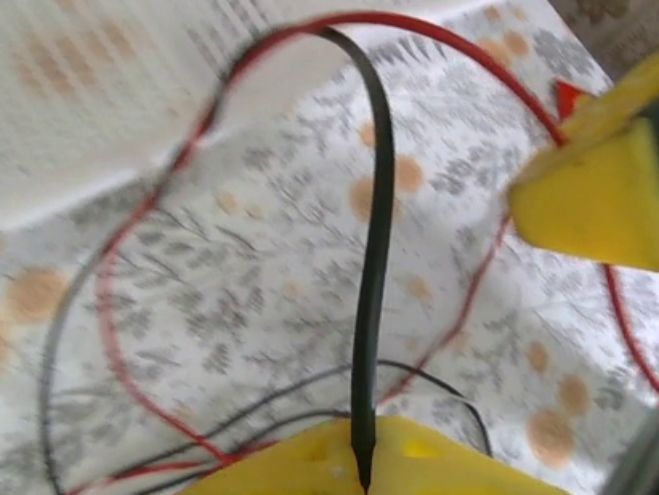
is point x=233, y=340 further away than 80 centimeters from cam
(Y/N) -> N
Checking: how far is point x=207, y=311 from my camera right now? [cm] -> 36.2 centimeters
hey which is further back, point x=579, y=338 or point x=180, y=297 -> point x=579, y=338
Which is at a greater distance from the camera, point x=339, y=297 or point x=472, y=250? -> point x=472, y=250
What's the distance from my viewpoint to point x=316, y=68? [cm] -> 32.4 centimeters
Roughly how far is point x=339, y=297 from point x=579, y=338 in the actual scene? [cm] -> 20.3 centimeters
